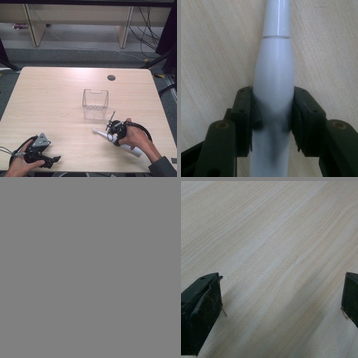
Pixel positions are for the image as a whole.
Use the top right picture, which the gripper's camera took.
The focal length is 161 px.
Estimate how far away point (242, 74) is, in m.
0.108
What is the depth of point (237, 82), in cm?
11.0
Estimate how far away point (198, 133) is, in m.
0.120
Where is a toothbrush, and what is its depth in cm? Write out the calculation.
Position in the image: (274, 69)
Edges: (253, 87), (293, 89)
Span in pixels = √((293 − 253)² + (89 − 87)²) = 40 px
Real span ≈ 2.1 cm
Depth = focal length × real span / span in pixels = 161 × 2.1 / 40 = 8.5 cm
